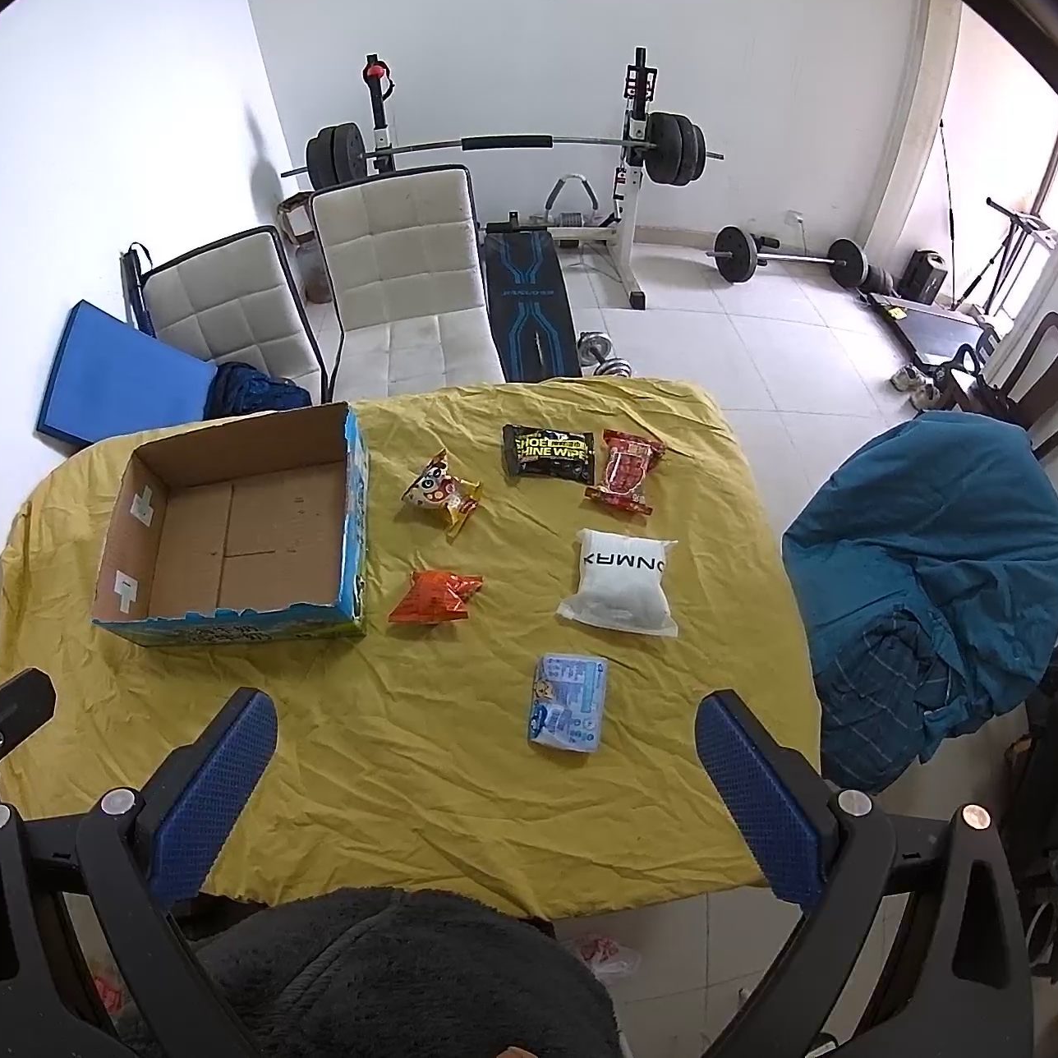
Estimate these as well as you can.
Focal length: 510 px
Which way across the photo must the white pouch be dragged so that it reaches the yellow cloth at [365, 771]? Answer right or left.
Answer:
Left
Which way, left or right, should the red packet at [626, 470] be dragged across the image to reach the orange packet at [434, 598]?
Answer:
Left
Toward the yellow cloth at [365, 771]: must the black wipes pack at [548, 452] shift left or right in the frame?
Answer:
Left
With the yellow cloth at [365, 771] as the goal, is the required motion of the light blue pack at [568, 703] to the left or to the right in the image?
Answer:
Left
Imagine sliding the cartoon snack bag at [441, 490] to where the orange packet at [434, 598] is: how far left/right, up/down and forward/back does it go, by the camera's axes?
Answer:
Left by 0.002 m, down by 0.118 m, back by 0.070 m
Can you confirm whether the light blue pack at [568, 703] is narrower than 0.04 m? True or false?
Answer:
False
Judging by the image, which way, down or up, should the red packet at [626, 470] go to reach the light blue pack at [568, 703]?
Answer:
Down
